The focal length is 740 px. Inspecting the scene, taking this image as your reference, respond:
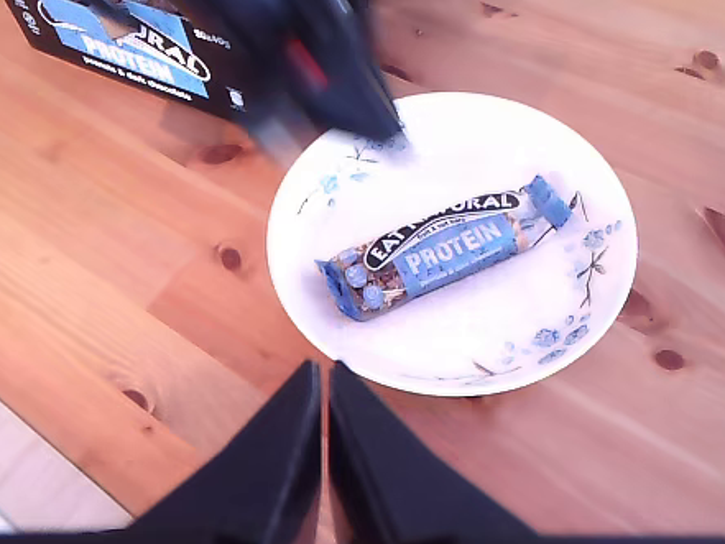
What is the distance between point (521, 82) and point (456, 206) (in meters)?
0.13

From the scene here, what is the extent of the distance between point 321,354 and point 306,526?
302mm

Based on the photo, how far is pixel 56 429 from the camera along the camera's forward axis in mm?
399

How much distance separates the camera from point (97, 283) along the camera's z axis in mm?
445

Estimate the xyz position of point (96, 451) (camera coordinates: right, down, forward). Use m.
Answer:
(-0.141, 0.095, 0.392)

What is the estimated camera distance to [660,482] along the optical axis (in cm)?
36.8

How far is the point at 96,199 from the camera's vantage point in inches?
18.83

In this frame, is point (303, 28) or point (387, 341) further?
point (387, 341)

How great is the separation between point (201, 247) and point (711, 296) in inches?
11.35

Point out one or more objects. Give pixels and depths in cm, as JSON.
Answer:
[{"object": "carton box", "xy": [129, 33], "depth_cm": 46.3}, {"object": "white plate", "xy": [318, 242], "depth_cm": 43.2}]

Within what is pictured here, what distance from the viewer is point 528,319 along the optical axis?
40.3 centimetres

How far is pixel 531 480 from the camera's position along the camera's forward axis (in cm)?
37.1

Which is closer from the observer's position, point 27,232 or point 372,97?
point 372,97

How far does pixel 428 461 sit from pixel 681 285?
361mm

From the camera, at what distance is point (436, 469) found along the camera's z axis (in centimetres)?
9.4

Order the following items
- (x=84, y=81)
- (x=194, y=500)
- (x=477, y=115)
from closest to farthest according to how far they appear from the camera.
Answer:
(x=194, y=500), (x=477, y=115), (x=84, y=81)

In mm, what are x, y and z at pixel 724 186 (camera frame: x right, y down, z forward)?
(209, -50, 447)

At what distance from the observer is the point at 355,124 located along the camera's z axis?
0.893 ft
